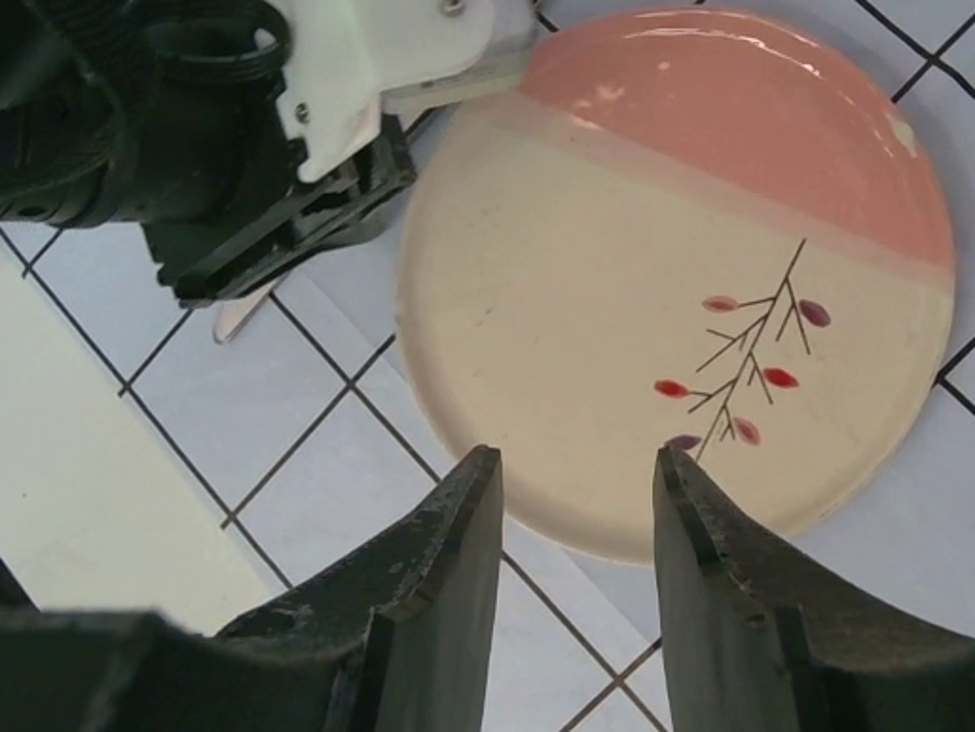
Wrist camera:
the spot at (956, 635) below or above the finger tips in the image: below
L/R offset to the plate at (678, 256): right by 36 mm
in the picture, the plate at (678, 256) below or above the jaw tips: above
